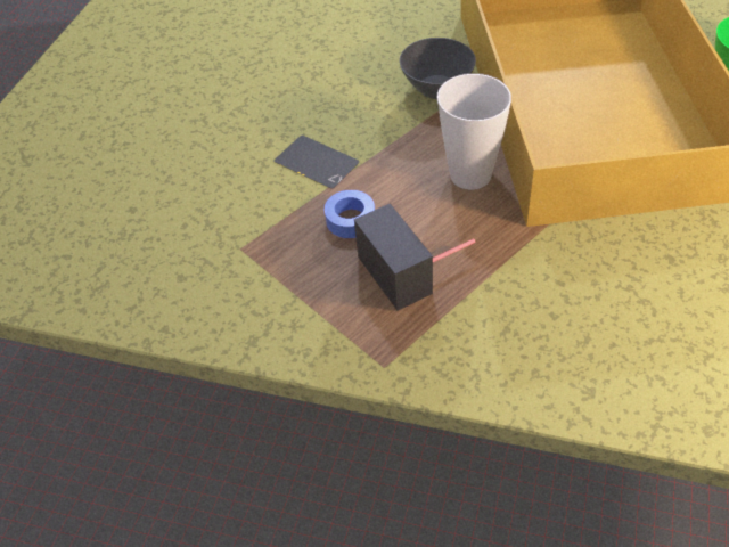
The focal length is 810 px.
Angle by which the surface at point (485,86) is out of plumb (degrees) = 5 degrees
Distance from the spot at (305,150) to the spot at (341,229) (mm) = 145 millimetres
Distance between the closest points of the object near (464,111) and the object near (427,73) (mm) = 83 millimetres
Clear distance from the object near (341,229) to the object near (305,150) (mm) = 27 millimetres
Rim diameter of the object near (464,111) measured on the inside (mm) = 73 millimetres
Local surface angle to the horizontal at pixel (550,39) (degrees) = 0 degrees
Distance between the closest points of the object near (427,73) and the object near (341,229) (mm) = 173 millimetres
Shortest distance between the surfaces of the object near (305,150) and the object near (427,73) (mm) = 121 millimetres
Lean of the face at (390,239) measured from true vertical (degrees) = 90 degrees
